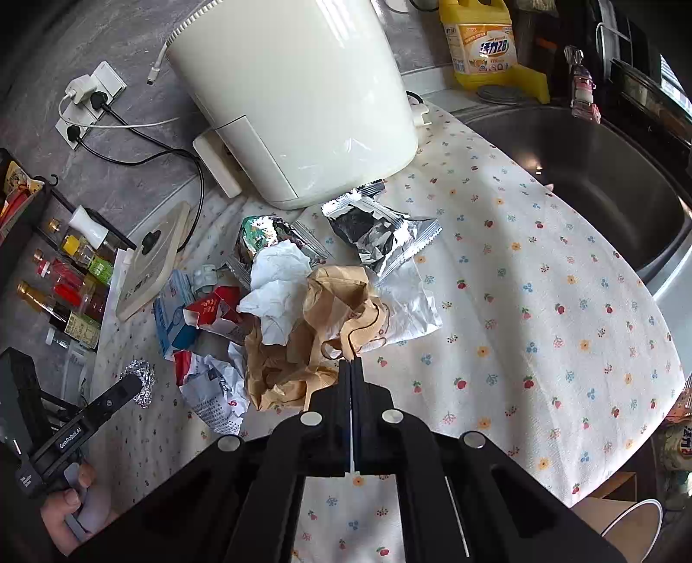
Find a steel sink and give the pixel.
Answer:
[583,173]

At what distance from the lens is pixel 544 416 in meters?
0.114

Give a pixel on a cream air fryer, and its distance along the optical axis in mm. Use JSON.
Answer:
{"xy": [294, 95], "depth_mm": 174}

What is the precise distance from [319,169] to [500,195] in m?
0.173

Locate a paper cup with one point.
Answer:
(623,523)

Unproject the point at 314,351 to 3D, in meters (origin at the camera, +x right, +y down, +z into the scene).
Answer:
(-0.019, 0.032, 0.157)

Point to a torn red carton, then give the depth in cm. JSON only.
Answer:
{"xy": [214, 310], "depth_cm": 22.0}

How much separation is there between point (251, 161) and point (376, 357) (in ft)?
0.730

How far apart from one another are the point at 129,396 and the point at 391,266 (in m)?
0.251

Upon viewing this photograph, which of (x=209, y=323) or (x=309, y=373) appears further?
(x=209, y=323)

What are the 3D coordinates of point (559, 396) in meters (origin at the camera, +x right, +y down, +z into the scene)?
(0.132, 0.061, 0.116)

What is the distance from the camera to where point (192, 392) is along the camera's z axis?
162 millimetres

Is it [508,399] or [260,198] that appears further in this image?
[260,198]

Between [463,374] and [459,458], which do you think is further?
[463,374]

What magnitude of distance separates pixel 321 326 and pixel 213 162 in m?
0.289

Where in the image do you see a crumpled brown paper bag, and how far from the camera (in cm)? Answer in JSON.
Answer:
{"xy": [315, 333], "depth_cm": 16.1}

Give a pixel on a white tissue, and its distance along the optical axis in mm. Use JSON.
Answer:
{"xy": [281, 277], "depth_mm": 206}

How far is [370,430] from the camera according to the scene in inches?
2.99

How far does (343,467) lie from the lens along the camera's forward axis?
0.213ft

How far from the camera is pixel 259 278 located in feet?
0.647

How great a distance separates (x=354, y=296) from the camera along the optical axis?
163 mm

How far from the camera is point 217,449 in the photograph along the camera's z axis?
0.061m

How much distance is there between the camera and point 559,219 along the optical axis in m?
0.165
